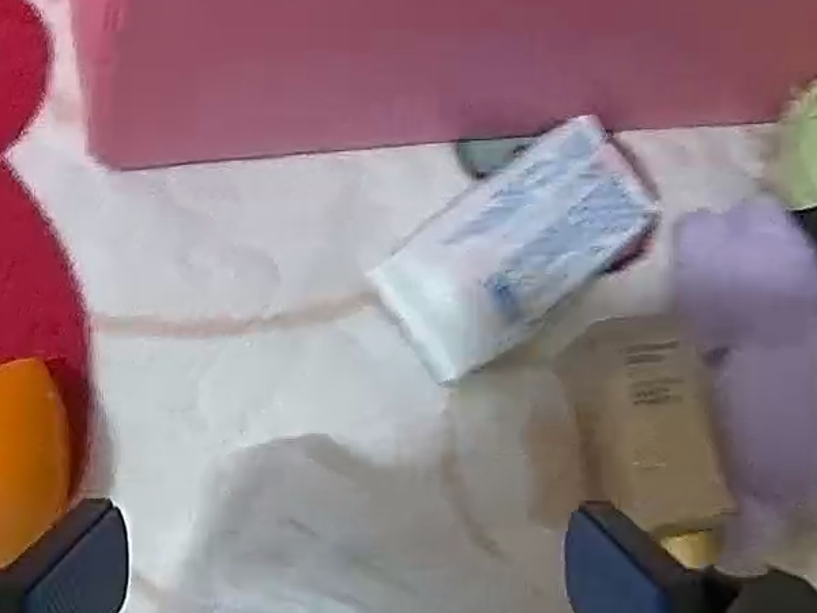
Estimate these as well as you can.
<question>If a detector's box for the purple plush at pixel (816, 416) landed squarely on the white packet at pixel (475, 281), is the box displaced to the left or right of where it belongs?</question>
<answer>Left.</answer>
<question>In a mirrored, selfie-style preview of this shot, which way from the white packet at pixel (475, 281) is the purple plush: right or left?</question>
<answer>Left.</answer>
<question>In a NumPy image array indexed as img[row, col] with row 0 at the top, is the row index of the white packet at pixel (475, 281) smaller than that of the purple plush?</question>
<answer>Yes.</answer>
